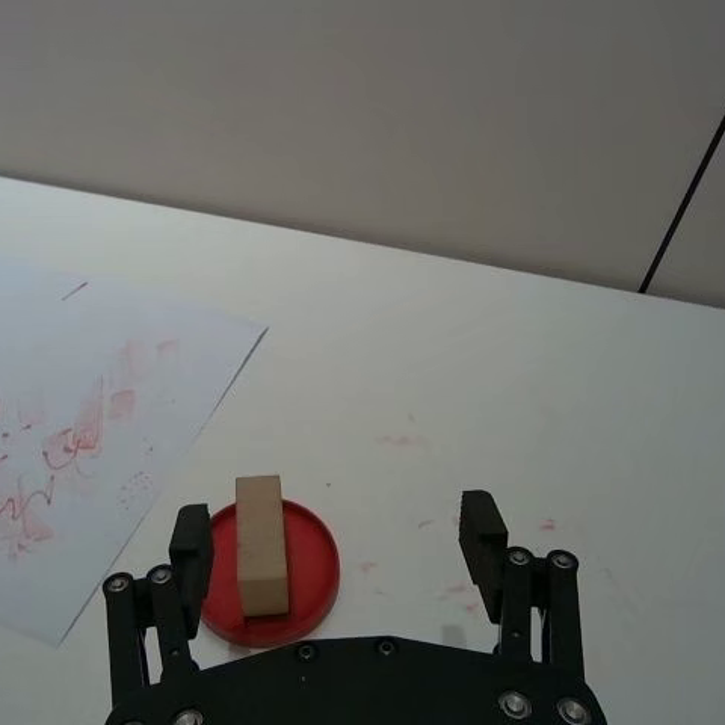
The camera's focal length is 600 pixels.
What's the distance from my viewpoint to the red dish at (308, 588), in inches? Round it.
roughly 11 inches
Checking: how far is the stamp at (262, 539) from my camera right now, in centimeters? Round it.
roughly 24 centimeters
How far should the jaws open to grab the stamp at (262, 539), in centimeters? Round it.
roughly 2 centimeters
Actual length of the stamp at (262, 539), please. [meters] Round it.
roughly 0.06 meters
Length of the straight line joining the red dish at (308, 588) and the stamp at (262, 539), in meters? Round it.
roughly 0.04 meters
